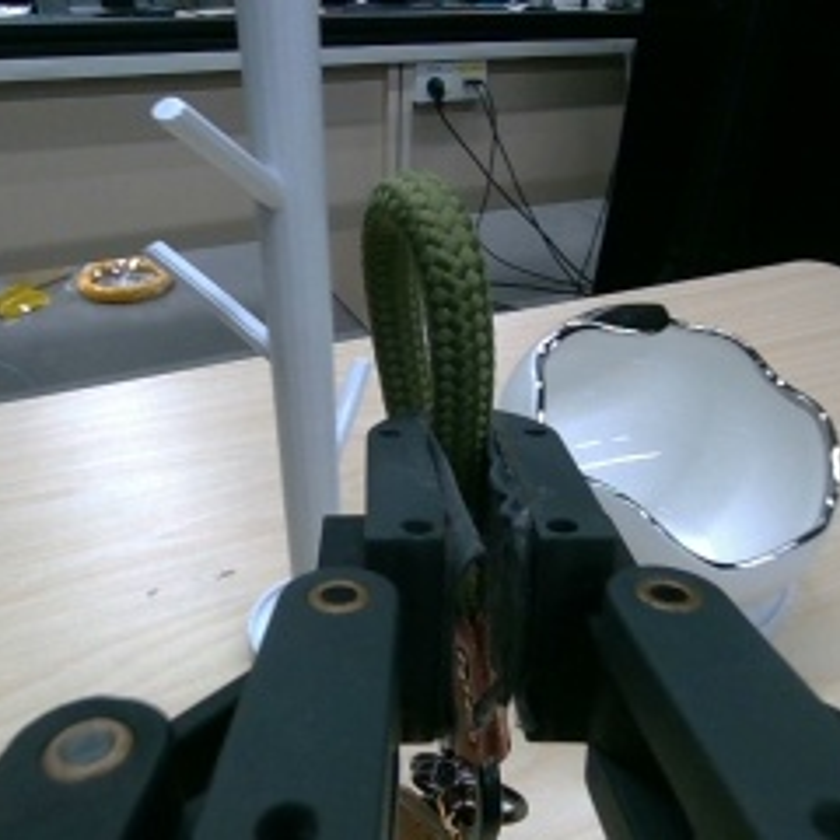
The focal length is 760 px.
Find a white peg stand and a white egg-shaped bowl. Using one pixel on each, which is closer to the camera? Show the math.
White peg stand: at (288, 264), depth ≈ 21.2 cm
White egg-shaped bowl: at (684, 435), depth ≈ 35.2 cm
Depths: 21.2 < 35.2
Answer: white peg stand
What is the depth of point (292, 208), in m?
0.204
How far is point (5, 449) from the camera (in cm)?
43.1
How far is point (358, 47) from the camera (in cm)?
151.0
